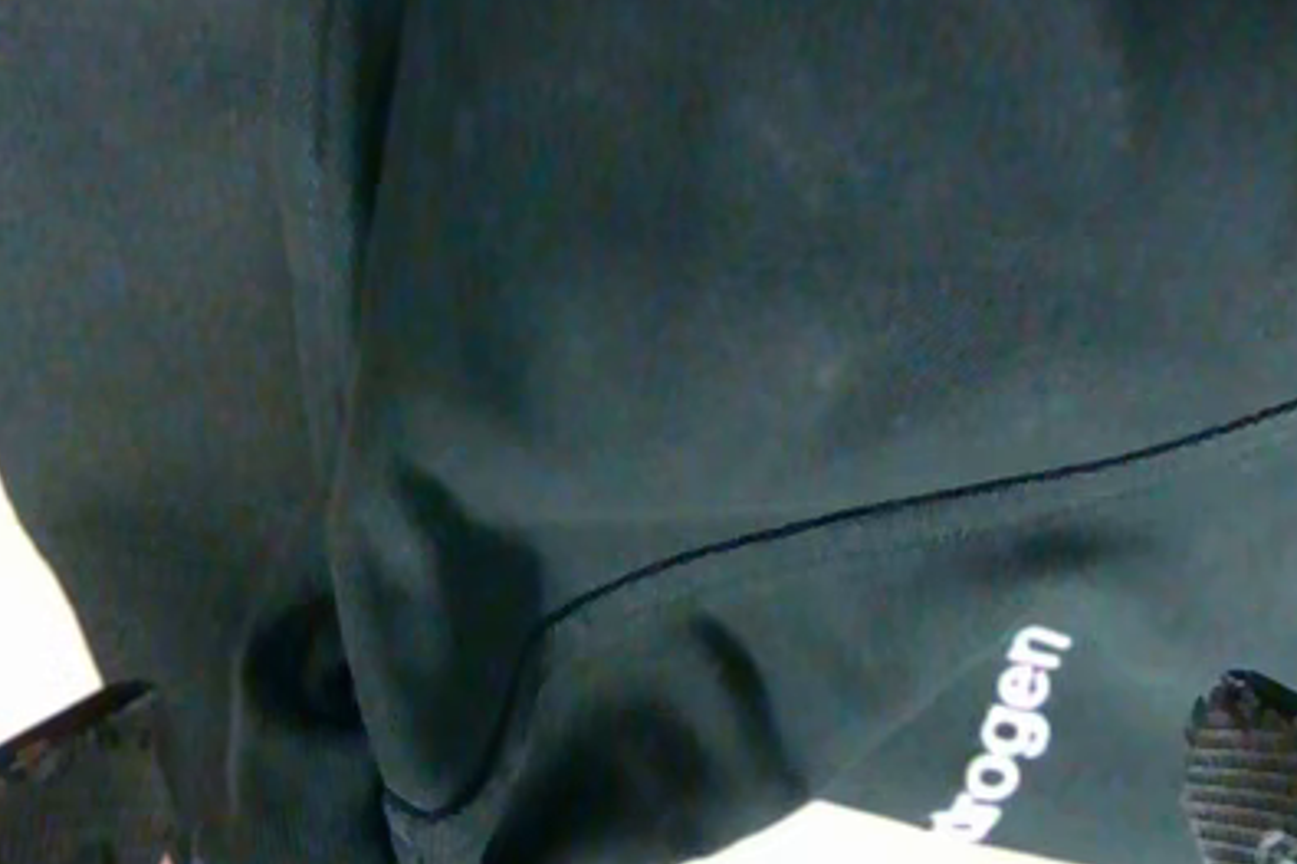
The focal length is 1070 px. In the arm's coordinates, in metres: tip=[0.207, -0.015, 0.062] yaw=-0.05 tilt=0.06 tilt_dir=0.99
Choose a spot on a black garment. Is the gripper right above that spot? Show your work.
Black garment: at (737, 228)
Where the gripper would land: (667, 415)
Gap right in the picture ≈ 0.010 m
Gap up in the picture ≈ 0.027 m
Picture right, in the arm's axes = (cos(yaw), sin(yaw)) = (cos(-0.05), sin(-0.05)) = (0.999, -0.050)
Picture up, in the arm's axes = (-sin(yaw), cos(yaw)) = (0.050, 0.999)
Move = gap right × picture right + gap up × picture up = 0.010 × (0.999, -0.050) + 0.027 × (0.050, 0.999) = (0.011, 0.026) m
New position = tip + move = (0.207, -0.015) + (0.011, 0.026) = (0.218, 0.011) m
Distance to move = √(0.011² + 0.026²) = 0.028 m
Lined up (within 0.02 m)? 0.028 ≥ 0.02, so no
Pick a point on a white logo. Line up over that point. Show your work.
White logo: at (1016, 727)
Where the gripper would land: (667, 415)
Gap right in the picture ≈ 0.060 m
Gap up in the picture ≈ -0.062 m
Picture right, in the arm's axes = (cos(yaw), sin(yaw)) = (cos(-0.05), sin(-0.05)) = (0.999, -0.050)
Picture up, in the arm's axes = (-sin(yaw), cos(yaw)) = (0.050, 0.999)
Move = gap right × picture right + gap up × picture up = 0.060 × (0.999, -0.050) + (-0.062) × (0.050, 0.999) = (0.057, -0.065) m
New position = tip + move = (0.207, -0.015) + (0.057, -0.065) = (0.264, -0.080) m
Distance to move = √(0.057² + (-0.065)²) = 0.086 m
Already lined up (within 0.02 m)? 0.086 ≥ 0.02, so no
